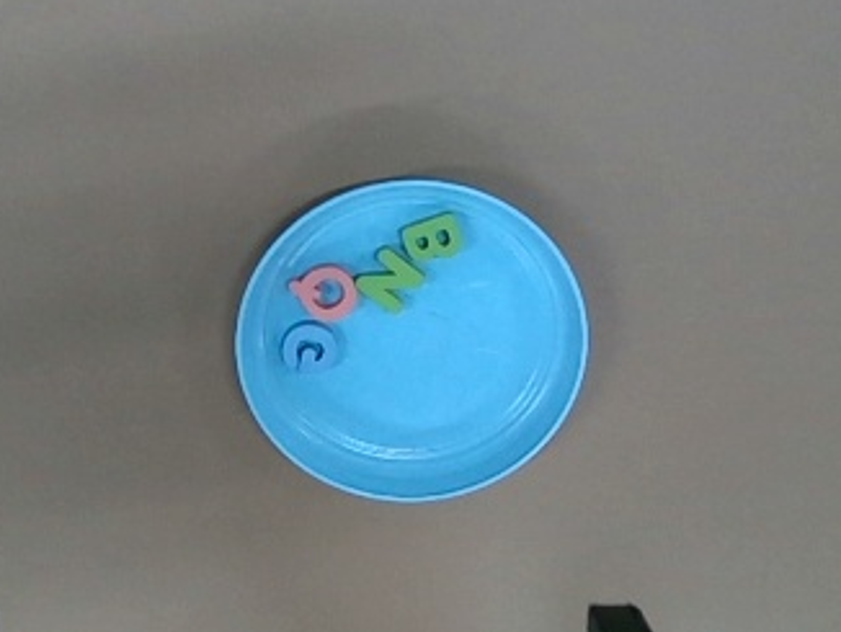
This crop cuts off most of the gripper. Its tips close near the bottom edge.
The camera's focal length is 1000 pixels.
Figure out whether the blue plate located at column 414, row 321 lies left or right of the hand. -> Right.
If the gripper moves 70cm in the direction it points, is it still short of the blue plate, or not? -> No.
